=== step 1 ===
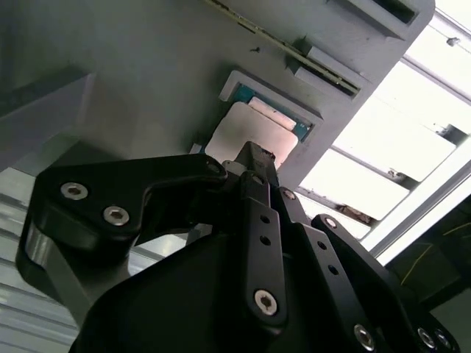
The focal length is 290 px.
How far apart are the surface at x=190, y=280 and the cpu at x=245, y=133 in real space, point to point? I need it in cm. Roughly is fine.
10 centimetres
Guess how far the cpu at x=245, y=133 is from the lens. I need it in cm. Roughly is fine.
16 centimetres
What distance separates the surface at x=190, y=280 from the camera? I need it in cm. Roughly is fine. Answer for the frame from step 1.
7 centimetres
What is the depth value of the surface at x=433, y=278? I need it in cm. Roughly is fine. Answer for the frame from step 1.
141 centimetres
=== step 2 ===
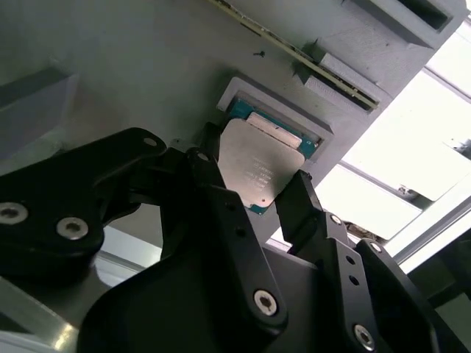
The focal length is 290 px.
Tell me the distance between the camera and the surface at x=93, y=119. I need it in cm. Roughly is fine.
16 centimetres
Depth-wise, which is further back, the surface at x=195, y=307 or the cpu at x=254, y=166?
the cpu at x=254, y=166
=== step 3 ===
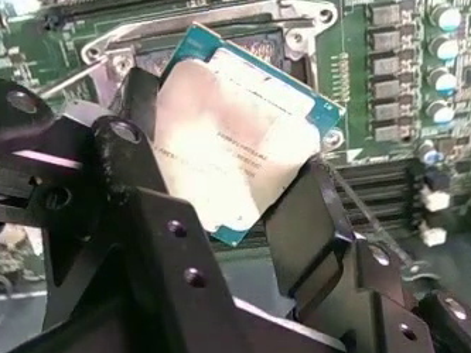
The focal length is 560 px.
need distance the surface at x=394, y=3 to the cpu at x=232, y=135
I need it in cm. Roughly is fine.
11 centimetres
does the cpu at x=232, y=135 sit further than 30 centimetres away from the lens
nope
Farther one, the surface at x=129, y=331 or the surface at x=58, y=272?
the surface at x=58, y=272
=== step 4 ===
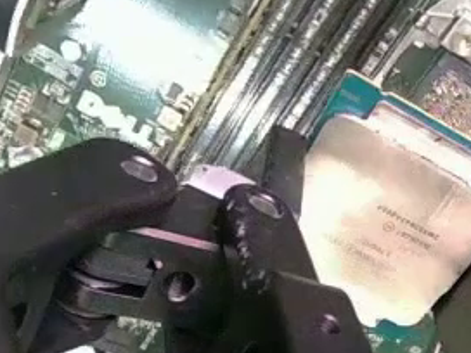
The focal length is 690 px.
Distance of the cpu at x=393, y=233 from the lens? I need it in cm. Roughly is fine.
15 centimetres
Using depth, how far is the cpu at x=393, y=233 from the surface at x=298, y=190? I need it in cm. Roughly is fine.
3 centimetres
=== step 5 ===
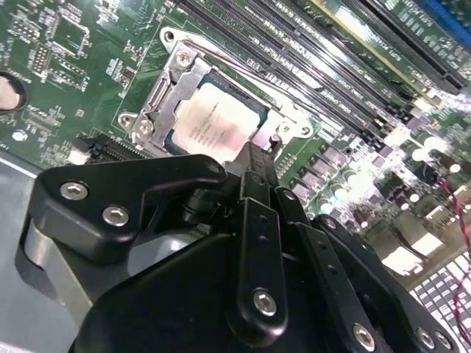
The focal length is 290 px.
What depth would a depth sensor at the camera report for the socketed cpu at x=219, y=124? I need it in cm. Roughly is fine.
17 centimetres
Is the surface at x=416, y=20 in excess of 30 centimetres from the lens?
nope
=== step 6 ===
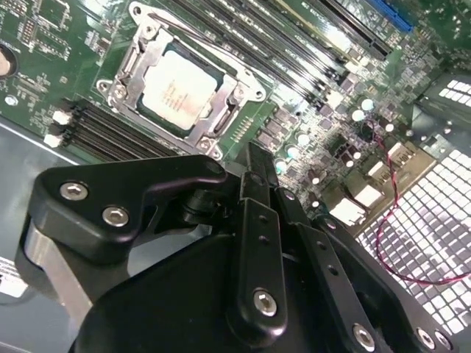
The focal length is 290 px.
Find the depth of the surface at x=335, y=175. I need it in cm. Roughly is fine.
24 centimetres
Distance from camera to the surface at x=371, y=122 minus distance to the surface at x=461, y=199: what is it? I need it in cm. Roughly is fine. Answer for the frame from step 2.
-3 centimetres
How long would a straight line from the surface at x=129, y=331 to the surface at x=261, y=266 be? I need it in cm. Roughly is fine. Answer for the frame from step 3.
21 centimetres
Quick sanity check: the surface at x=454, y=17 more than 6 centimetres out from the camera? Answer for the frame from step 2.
yep
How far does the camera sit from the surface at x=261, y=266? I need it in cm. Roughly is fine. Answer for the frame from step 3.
29 centimetres
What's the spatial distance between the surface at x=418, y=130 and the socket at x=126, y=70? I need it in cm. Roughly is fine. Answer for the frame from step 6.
21 centimetres
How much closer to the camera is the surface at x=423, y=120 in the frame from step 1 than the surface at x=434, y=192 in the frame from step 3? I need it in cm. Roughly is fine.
8 centimetres
